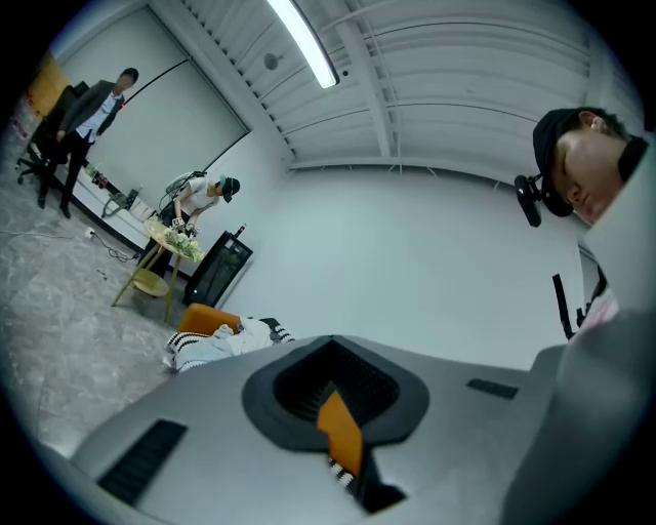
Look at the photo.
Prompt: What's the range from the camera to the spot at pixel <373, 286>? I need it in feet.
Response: Around 3.1 feet.

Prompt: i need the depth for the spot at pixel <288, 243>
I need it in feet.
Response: Around 4.8 feet.

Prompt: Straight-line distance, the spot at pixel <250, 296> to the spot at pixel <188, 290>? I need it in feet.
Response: Around 2.5 feet.

